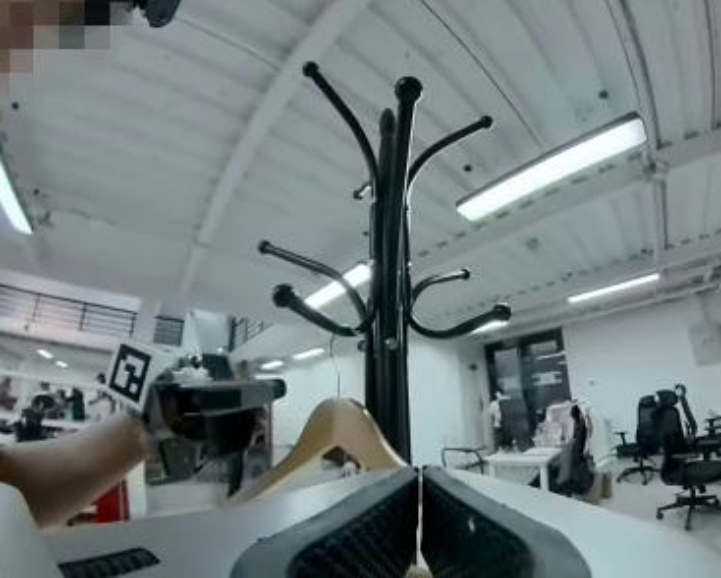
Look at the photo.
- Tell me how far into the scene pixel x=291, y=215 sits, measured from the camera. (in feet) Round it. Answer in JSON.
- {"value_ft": 9}
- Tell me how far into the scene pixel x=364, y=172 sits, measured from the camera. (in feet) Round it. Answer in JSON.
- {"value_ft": 7}
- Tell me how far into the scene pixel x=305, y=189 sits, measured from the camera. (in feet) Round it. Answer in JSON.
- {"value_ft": 8}
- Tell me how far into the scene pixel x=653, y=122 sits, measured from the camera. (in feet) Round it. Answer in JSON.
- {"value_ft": 4}
